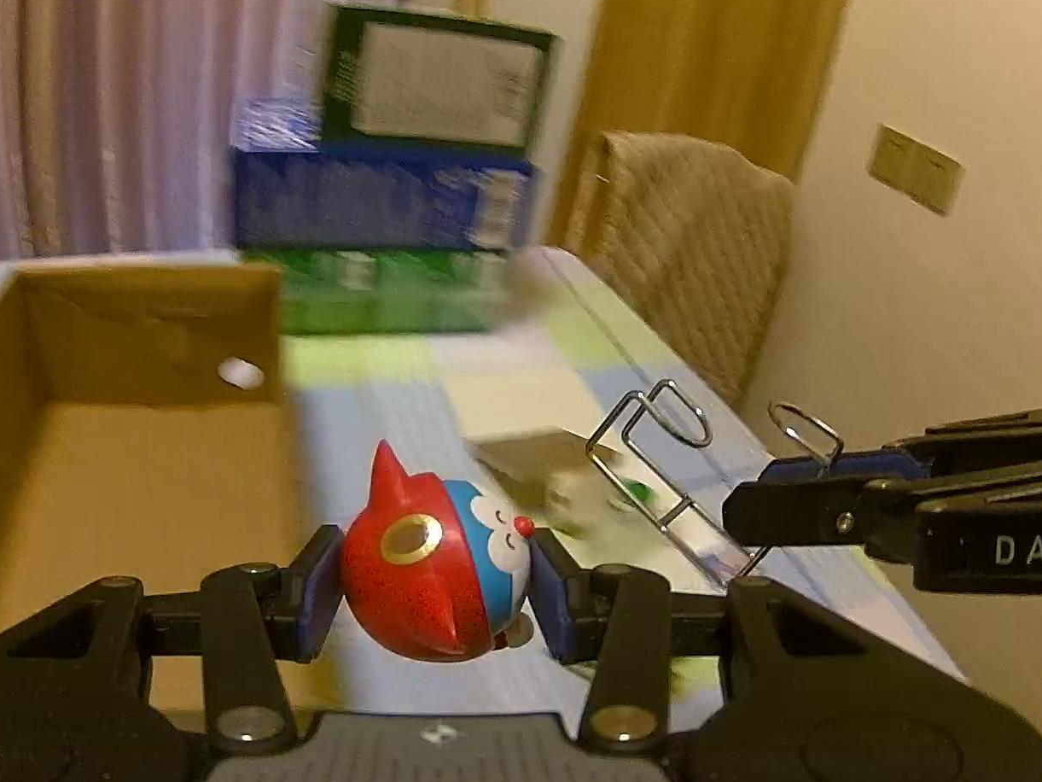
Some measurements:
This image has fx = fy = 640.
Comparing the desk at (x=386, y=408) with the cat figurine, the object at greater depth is the desk.
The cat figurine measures 4.1 cm across.
